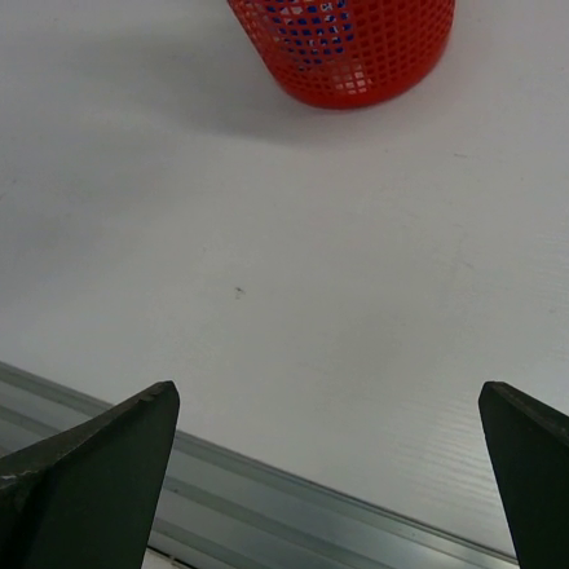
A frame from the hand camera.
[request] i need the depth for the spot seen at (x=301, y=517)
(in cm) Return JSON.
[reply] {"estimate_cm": 34}
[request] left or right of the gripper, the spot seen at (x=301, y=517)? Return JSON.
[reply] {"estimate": "left"}
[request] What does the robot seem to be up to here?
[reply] Possibly reaching toward a red basket
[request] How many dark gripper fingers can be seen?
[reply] Two
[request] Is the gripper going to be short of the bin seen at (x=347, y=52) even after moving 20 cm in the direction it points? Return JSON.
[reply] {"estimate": true}
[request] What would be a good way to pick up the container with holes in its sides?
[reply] Grip it gently by the rim
